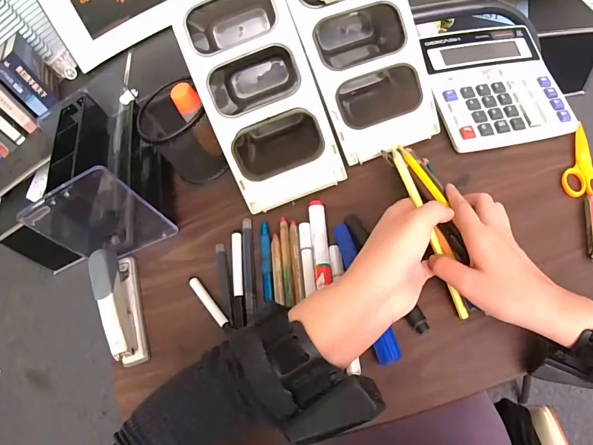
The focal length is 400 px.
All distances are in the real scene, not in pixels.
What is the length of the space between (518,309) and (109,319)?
1.263 ft

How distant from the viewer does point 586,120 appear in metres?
1.16

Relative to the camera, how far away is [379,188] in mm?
404

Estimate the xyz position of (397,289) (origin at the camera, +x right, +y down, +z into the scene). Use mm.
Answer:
(66, 44, 257)

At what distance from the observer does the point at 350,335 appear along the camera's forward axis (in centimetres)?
25.1

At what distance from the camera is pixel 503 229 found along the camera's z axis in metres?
0.30

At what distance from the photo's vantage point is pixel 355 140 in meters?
0.39

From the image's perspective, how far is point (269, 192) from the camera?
0.40 meters

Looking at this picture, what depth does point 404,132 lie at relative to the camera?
391 millimetres

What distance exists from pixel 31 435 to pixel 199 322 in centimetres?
157.7

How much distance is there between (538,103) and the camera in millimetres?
378

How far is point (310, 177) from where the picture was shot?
1.294 feet

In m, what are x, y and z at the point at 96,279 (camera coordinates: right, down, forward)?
(-0.219, 0.055, 0.392)

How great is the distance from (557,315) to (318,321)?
0.575 feet

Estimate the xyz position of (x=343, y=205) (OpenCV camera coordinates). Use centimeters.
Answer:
(4.7, -1.7, 40.3)

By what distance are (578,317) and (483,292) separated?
3.07 inches
